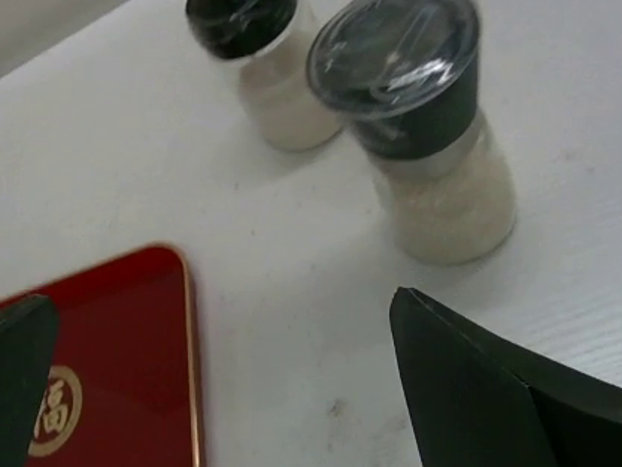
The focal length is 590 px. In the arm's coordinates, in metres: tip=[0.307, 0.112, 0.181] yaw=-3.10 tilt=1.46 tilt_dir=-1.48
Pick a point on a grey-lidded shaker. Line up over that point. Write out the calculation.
Grey-lidded shaker: at (393, 66)
Where the gripper would land: (401, 439)
Offset right in the picture ≈ 0.051 m
Offset up in the picture ≈ 0.090 m
Picture right, in the arm's axes = (cos(yaw), sin(yaw)) = (cos(-3.10), sin(-3.10)) = (-0.999, -0.042)
Picture up, in the arm's axes = (-sin(yaw), cos(yaw)) = (0.042, -0.999)
Move = offset right × picture right + offset up × picture up = 0.051 × (-0.999, -0.042) + 0.090 × (0.042, -0.999) = (-0.047, -0.092) m
Goal = tip + move = (0.307, 0.112) + (-0.047, -0.092) = (0.260, 0.020) m
Length of the move = √((-0.047)² + (-0.092)²) = 0.103 m
Lined up to begin with (within 0.02 m)? 0.103 ≥ 0.02, so no
